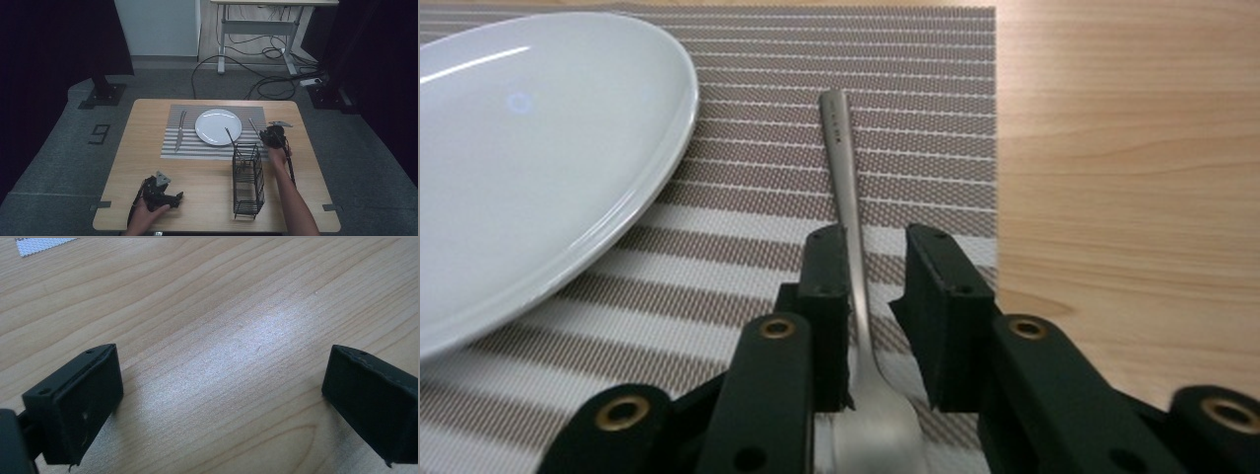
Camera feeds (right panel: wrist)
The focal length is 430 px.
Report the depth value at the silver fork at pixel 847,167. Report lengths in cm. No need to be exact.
16 centimeters
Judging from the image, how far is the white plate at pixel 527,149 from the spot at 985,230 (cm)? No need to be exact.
20 centimeters
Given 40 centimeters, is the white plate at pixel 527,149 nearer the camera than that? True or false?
true
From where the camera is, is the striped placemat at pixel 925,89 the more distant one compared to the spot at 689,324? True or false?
true
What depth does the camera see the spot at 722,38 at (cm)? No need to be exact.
24 centimeters
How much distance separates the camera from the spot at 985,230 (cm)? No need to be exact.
15 centimeters
